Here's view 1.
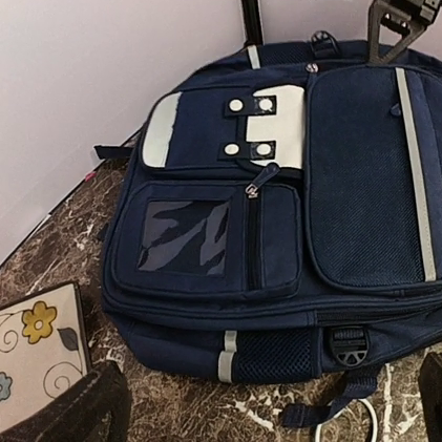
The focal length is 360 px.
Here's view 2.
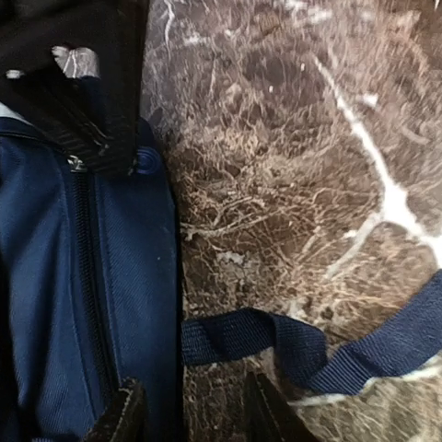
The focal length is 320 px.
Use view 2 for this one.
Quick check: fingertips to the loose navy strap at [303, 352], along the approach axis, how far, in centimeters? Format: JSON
{"value_cm": 2.5}
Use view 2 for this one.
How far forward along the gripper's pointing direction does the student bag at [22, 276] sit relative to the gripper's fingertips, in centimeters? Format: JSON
{"value_cm": 3.6}
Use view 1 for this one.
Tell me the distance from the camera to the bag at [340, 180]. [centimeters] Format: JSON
{"value_cm": 29.2}
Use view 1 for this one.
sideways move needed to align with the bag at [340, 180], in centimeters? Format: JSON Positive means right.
{"right_cm": 5.6}
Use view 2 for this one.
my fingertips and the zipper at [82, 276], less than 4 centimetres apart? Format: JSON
{"value": false}
